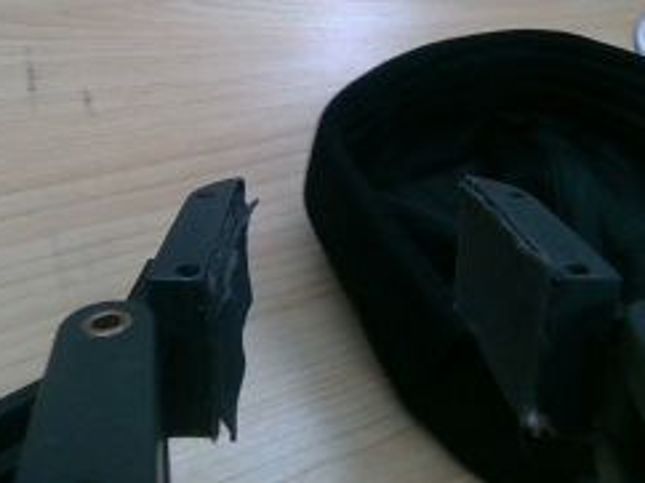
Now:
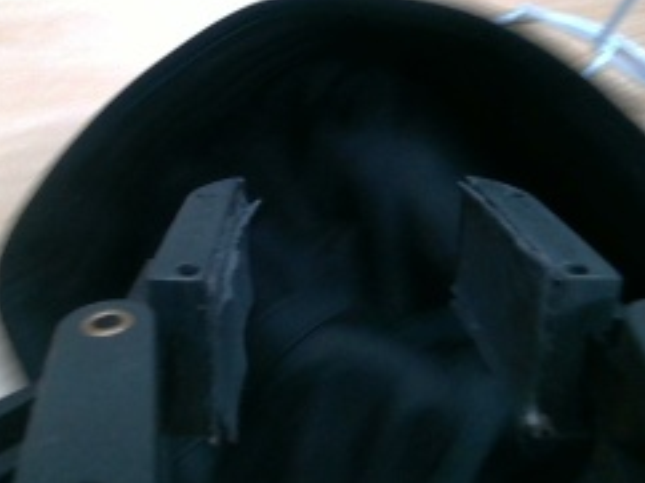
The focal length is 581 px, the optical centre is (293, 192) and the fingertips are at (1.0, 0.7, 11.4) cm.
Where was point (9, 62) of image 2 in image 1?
[225, 20]
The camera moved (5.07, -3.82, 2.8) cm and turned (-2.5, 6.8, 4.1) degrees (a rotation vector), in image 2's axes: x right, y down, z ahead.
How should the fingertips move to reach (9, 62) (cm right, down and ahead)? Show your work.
Same point in image 1: (225, 20)
Lens distortion: small
Corrected for the turn = (225, 20) rotated by (2.5, -6.8, -4.1) degrees = (139, -4)
Shift in x = 139 - 9 = 130 px
Pixels from centre = 139 - 293 = -154 px
Depth = (focal length × move right - pixels from centre × move ahead) / shift = (581 × 5.07 - (-154) × 2.8) / 130 = (2945.67 - (-431.2)) / 130 = 3376.87 / 130 = 26.0 cm
Right of the camera = (x - centre x) × depth / focal length = (9 - 293) × 26.0 / 581 = -12.7 cm
Down from the camera = (y - centre y) × depth / focal length = (62 - 192) × 26.0 / 581 = -5.8 cm
From the fingertips = (right, down, depth) - fingertips = (-12.7, -5.8, 26.0) - (1.0, 0.7, 11.4) = (-13.7, -6.5, 14.6) cm
Between the fingers? no
